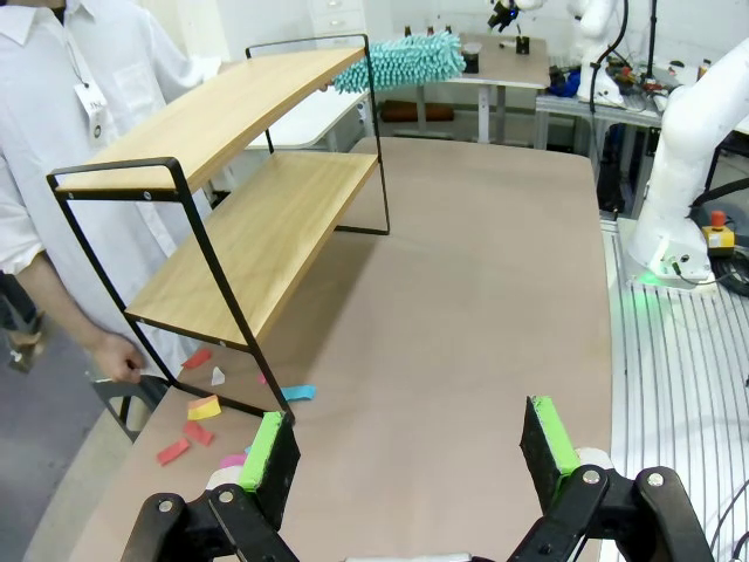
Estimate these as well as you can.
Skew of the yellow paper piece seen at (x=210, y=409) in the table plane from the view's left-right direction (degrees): 21
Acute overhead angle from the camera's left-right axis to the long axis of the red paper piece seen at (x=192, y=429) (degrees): 27
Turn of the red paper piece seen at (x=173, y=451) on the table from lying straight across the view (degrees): 39
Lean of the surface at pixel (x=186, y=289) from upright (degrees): 89
